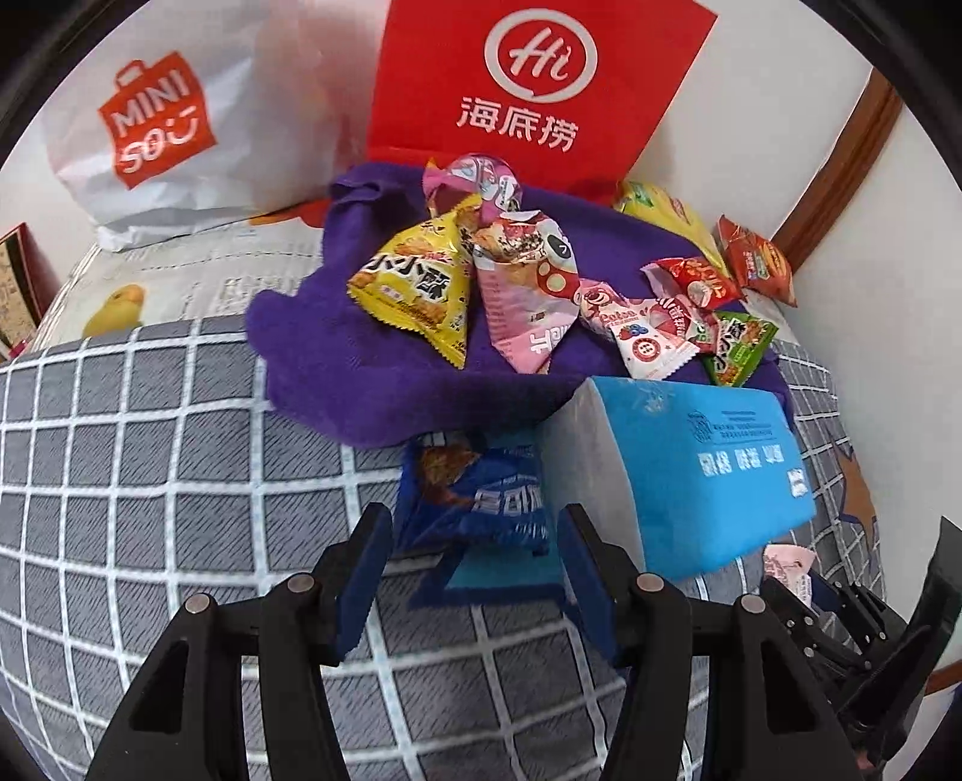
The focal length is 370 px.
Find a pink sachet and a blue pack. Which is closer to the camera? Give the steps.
Pink sachet: at (529, 283), depth ≈ 16.8 cm
Blue pack: at (472, 489), depth ≈ 13.9 cm
Compare the depths: 13.9 < 16.8
Closer to the camera: blue pack
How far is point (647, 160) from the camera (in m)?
0.35
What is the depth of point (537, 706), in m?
0.12
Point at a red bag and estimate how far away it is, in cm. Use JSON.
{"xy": [449, 104], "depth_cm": 20.0}
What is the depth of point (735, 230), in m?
0.40
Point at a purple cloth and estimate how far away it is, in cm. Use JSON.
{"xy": [368, 383], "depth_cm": 13.2}
